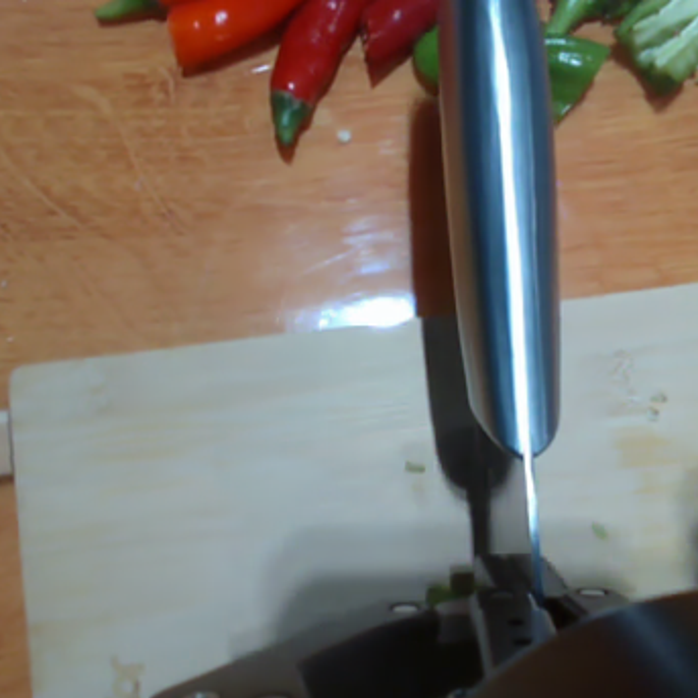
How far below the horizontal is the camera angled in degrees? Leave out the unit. 83
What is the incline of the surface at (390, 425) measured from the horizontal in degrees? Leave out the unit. 1
